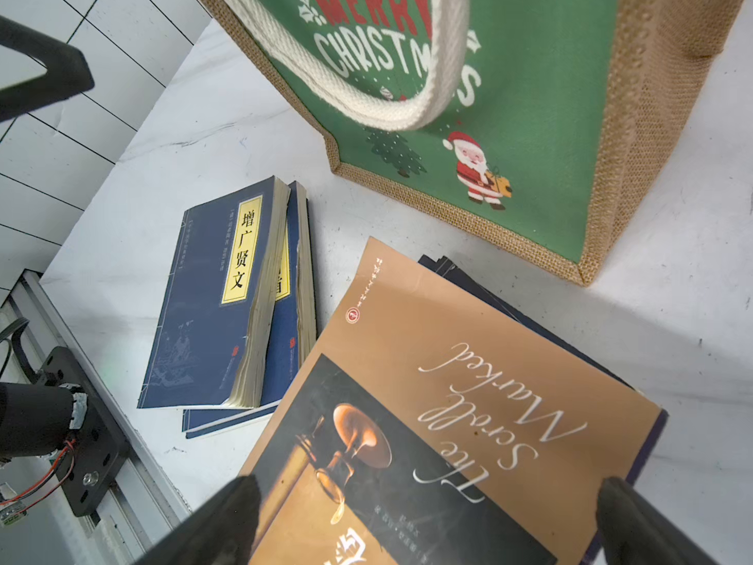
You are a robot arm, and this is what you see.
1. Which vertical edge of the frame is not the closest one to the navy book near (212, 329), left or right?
right
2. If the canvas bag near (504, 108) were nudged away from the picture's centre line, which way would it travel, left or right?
right
